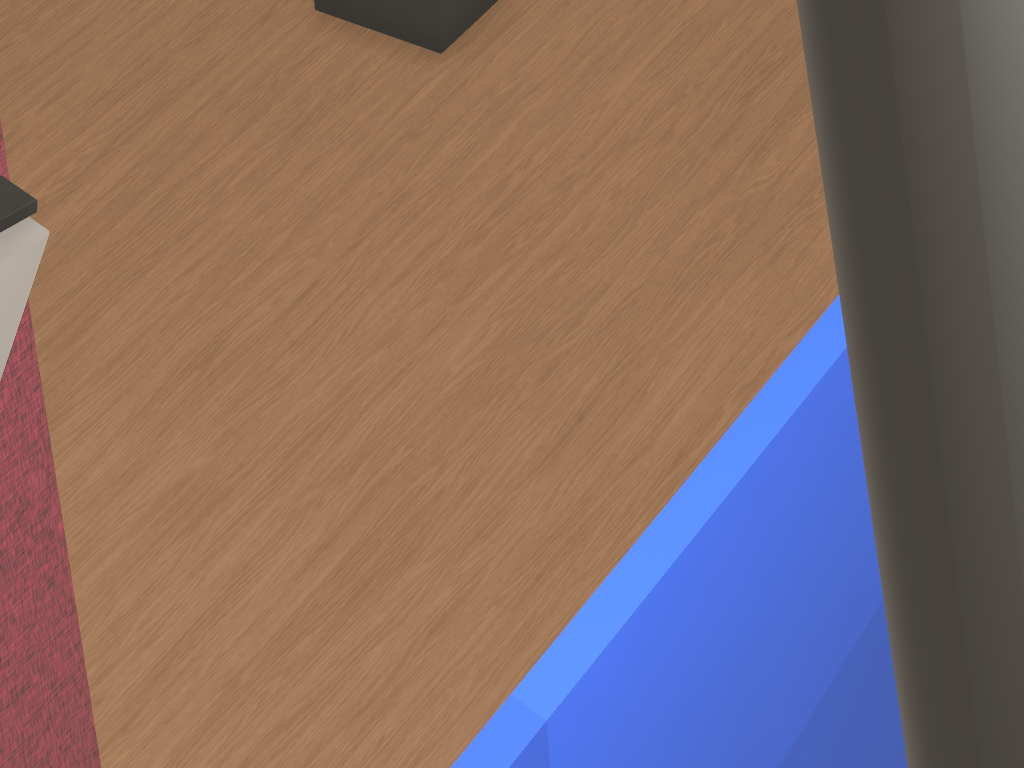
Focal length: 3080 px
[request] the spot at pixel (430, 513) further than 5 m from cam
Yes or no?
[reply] No.
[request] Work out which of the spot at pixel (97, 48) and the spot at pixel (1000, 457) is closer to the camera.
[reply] spot at pixel (1000, 457)
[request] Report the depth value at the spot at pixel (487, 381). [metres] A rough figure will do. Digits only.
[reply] 3.0
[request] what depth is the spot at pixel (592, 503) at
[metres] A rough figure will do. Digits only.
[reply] 2.8
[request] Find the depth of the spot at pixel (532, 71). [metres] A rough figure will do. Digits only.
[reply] 3.3
